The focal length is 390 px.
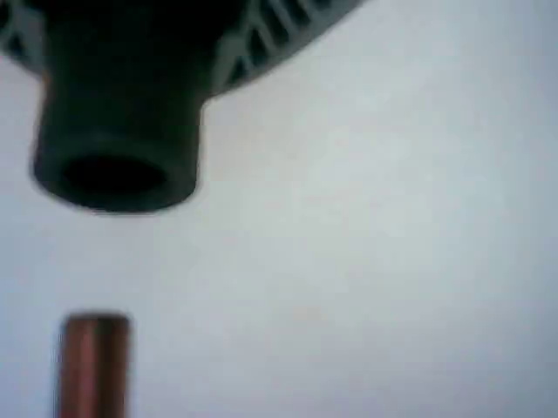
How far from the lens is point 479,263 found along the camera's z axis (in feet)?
0.764

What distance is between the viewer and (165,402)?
0.194 metres

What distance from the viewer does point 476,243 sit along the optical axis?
234 millimetres

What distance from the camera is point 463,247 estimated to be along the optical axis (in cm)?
23.5

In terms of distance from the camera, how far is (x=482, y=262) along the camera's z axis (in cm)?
23.3

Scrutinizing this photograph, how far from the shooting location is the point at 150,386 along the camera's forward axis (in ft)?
0.650

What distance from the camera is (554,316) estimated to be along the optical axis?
224 millimetres

